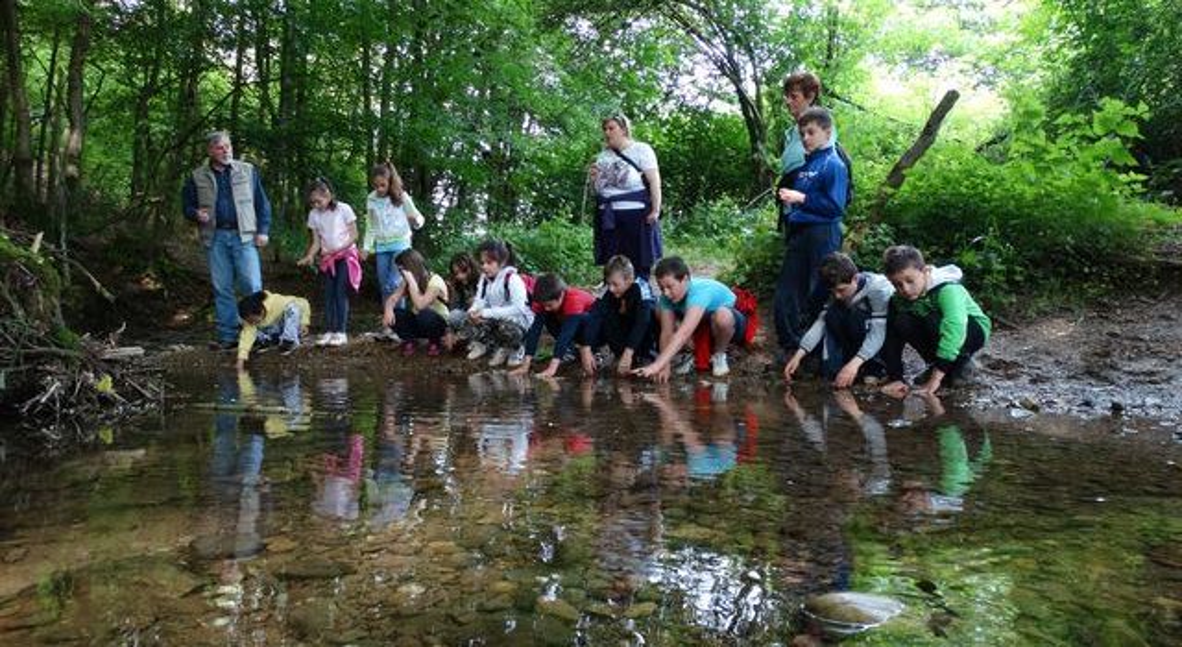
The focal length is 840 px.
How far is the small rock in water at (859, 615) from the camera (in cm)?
188.0
